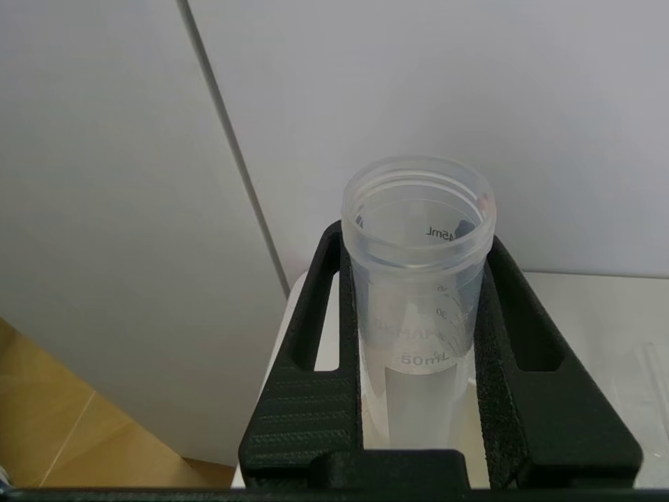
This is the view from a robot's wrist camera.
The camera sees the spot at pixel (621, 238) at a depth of 11 inches.
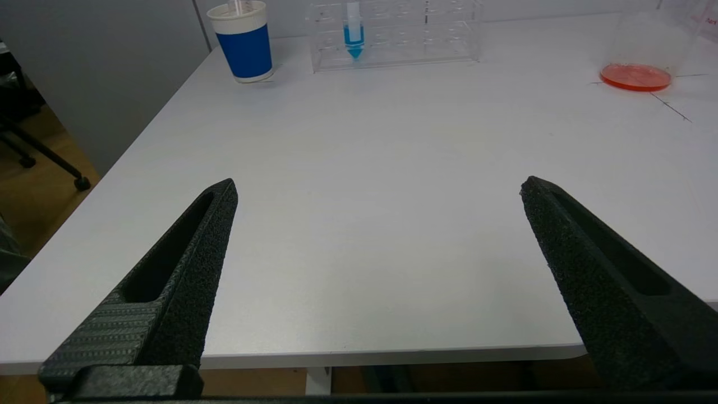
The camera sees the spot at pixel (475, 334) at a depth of 8 inches.
